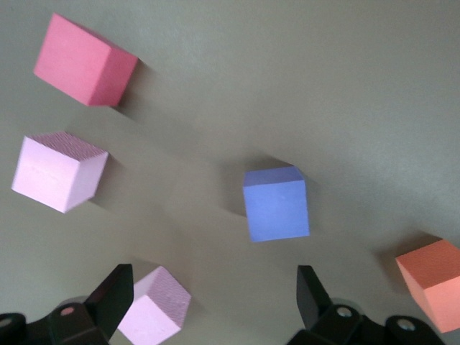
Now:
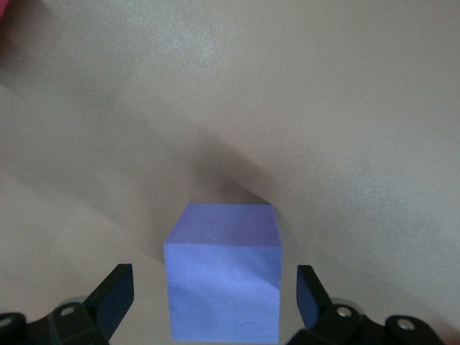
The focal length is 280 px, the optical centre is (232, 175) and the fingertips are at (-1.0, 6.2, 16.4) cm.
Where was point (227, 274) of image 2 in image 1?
[277, 199]
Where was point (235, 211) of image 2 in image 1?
[275, 170]
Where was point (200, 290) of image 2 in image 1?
[264, 210]
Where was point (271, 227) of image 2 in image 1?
[296, 174]
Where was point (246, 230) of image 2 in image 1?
[283, 177]
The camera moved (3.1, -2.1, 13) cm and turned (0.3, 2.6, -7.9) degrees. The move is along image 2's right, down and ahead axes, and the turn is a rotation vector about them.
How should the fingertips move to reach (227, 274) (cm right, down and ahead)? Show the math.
Same point in image 1: (277, 199)
Lens distortion: small
Corrected for the turn = (277, 199) rotated by (-0.3, -2.6, 7.9) degrees = (260, 205)
Parallax in y = 205 − 274 = -69 px
Pixels from centre = 205 − 175 = 30 px
Depth = (focal length × move down − pixels from centre × move ahead) / parallax = (280 × (-2.1) − 30 × 13) / (-69) = (-588 − 390) / (-69) = -978 / (-69) = 14.2 cm
Right of the camera = (x − centre x) × depth / focal length = (227 − 232) × 14.2 / 280 = -0.3 cm
Down from the camera = (y − centre y) × depth / focal length = (274 − 175) × 14.2 / 280 = 5.0 cm
From the fingertips = (right, down, depth) − fingertips = (-0.3, 5.0, 14.2) − (-1.0, 6.2, 16.4) = (0.7, -1.2, -2.2) cm
Would closing now pinch that exact spot? maybe
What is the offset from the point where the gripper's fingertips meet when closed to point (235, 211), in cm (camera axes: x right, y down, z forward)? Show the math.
Same point in image 1: (275, 170)
Lens distortion: small
Corrected for the turn = (275, 170) rotated by (-0.3, -2.6, 7.9) degrees = (262, 177)
Parallax in y = 177 − 211 = -34 px
Pixels from centre = 177 − 175 = 2 px
Depth = (focal length × move down − pixels from centre × move ahead) / parallax = (280 × (-2.1) − 2 × 13) / (-34) = (-588 − 26) / (-34) = -614 / (-34) = 18.1 cm
Right of the camera = (x − centre x) × depth / focal length = (235 − 232) × 18.1 / 280 = 0.2 cm
Down from the camera = (y − centre y) × depth / focal length = (211 − 175) × 18.1 / 280 = 2.3 cm
From the fingertips = (right, down, depth) − fingertips = (0.2, 2.3, 18.1) − (-1.0, 6.2, 16.4) = (1.2, -3.9, 1.7) cm
Would closing now pinch that exact spot? no
